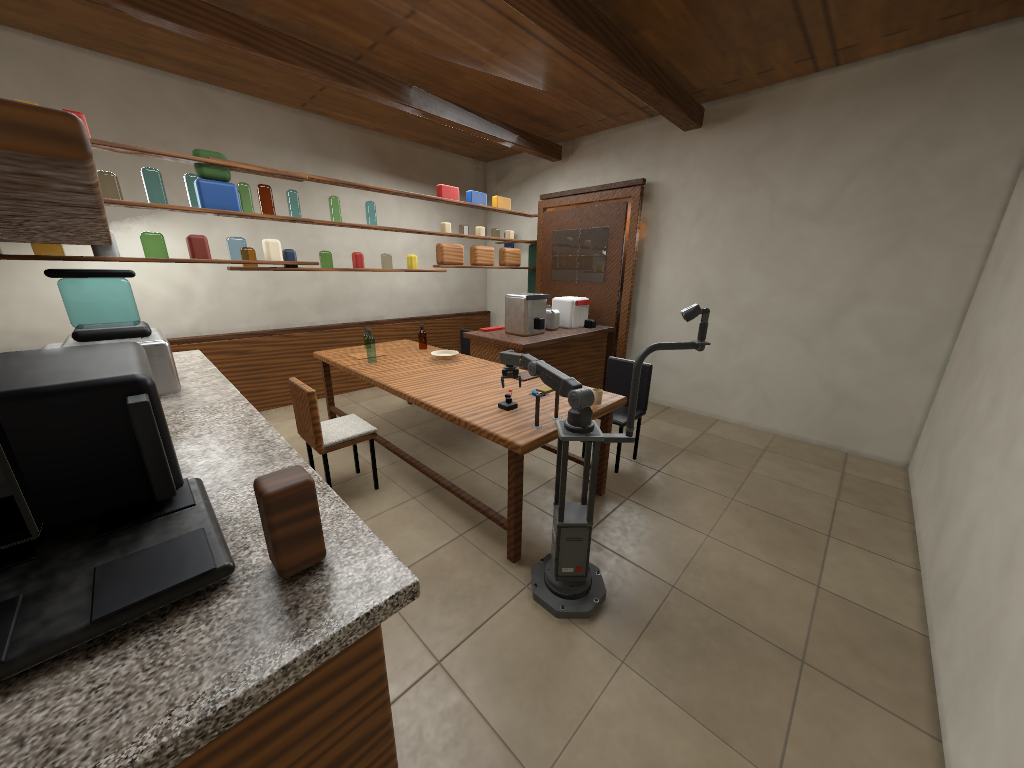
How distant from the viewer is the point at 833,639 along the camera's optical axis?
1667 mm

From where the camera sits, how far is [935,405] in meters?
2.870

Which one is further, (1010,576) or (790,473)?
(790,473)

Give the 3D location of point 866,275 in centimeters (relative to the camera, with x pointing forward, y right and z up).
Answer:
(309.7, 300.0, 91.8)

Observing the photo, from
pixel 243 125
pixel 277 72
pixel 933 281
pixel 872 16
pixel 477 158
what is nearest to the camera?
pixel 872 16

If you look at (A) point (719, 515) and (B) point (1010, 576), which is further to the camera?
(A) point (719, 515)

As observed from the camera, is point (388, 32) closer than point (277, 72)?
Yes

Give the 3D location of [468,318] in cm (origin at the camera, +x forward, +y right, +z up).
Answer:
(603.0, -71.7, 108.0)

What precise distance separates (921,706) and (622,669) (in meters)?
1.127

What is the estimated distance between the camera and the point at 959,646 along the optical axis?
4.557ft

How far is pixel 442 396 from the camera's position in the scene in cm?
242.2

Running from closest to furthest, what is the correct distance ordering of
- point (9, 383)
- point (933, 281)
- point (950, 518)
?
point (9, 383) → point (950, 518) → point (933, 281)

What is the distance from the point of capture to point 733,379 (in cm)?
396.4

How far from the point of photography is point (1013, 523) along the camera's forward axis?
1.277 meters

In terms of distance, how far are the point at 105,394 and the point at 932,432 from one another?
14.786 ft

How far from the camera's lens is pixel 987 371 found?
1.970 m

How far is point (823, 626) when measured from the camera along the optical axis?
5.670 ft

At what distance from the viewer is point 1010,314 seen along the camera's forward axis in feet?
6.199

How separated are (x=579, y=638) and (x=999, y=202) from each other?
4050 millimetres

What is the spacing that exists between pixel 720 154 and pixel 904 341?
2338 millimetres

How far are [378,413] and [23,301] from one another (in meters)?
2.872

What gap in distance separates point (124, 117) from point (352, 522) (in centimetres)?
440.8

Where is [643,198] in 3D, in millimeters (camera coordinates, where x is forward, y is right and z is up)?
(4235, 1522, 2147)
